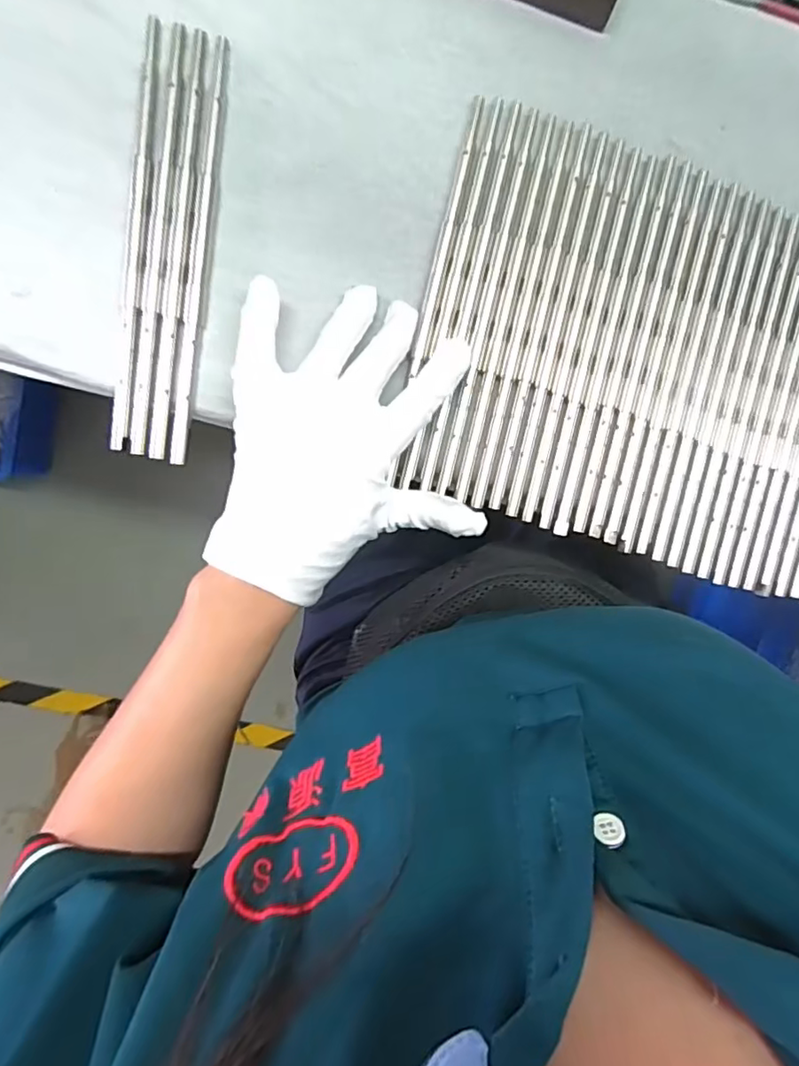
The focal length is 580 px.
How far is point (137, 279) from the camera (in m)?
0.287
